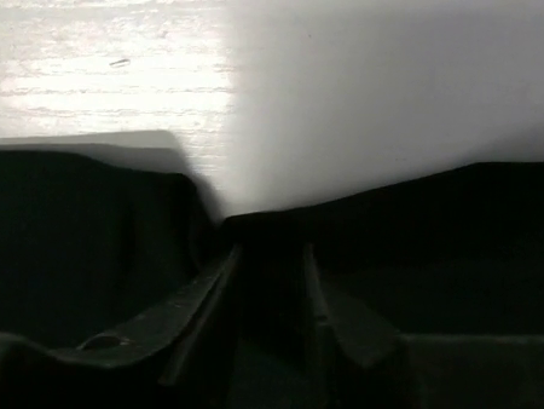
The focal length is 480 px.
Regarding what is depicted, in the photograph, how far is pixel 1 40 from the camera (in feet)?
0.38

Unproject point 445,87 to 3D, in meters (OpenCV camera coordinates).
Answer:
(0.041, -0.028, 0.110)

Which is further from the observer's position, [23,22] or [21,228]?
[21,228]

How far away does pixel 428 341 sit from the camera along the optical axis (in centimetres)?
3.4

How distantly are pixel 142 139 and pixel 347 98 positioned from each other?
55 millimetres

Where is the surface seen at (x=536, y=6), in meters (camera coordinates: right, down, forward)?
(0.056, -0.042, 0.097)

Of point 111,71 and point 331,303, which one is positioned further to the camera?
point 111,71

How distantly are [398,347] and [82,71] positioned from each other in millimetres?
108

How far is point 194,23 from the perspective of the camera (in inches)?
4.25

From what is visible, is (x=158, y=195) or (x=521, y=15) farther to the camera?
(x=158, y=195)

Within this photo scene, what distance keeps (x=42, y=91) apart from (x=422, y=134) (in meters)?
0.10

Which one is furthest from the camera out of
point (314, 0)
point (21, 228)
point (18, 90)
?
point (21, 228)

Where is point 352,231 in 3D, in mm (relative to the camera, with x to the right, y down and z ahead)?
(23, 8, 133)

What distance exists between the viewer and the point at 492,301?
0.14 meters

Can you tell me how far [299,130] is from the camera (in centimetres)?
12.1

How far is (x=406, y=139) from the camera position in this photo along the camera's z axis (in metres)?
0.12

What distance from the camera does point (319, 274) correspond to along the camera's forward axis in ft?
0.39

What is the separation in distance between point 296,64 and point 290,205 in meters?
0.04

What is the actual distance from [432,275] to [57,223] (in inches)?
4.36

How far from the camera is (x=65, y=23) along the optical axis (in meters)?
0.11

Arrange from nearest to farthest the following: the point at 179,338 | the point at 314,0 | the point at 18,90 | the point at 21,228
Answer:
the point at 179,338, the point at 314,0, the point at 18,90, the point at 21,228

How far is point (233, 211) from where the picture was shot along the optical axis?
0.456ft
